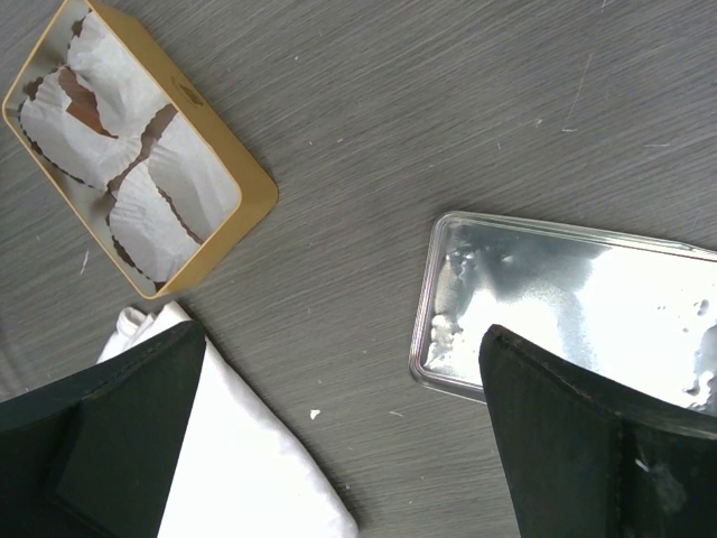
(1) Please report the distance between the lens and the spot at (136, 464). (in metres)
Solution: 0.102
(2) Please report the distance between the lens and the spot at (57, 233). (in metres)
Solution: 0.422
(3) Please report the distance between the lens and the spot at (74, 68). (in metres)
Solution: 0.359
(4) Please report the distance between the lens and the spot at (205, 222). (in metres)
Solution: 0.359
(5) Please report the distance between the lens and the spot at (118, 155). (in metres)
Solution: 0.374
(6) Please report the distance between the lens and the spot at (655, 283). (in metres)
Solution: 0.289
